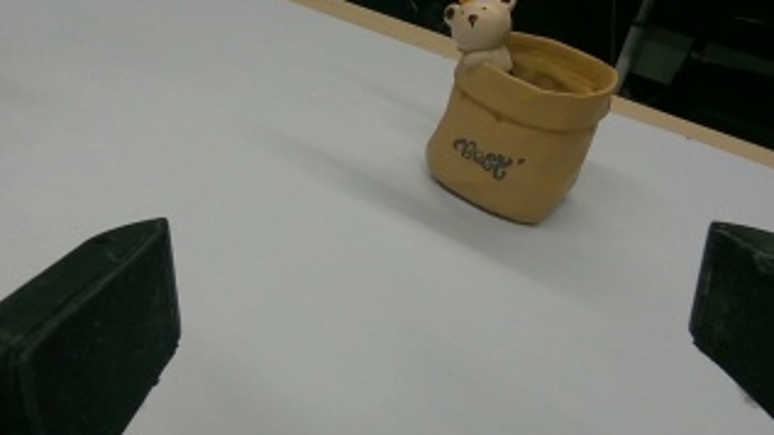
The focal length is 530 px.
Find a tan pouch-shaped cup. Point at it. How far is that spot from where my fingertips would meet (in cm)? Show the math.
Where the fingertips would meet: at (429, 235), depth: about 11.2 cm
Tan pouch-shaped cup: at (509, 145), depth: about 25.6 cm
Ahead = object depth - fingertip depth = 25.6 - 11.2 = 14.4 cm
Right of the fingertips: about 5.0 cm
Down from the fingertips: about -3.5 cm
Total distance = sqrt(ahead^2 + right^2 + down^2) = sqrt(14.4^2 + 5.0^2 + (-3.5)^2) = 15.6 cm
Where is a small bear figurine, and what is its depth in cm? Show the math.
Location: (477, 18)
Edges: (476, 65), (481, 1)
Size in the image = sqrt((481 - 476)^2 + (65 - 1)^2) = 64 px
Actual size: about 2.8 cm
Depth = focal length * actual size / size in the image = 530 * 2.8 / 64 = 23.2 cm
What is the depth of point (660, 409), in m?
0.20
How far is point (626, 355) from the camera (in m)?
0.22
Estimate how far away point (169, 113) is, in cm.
33.1
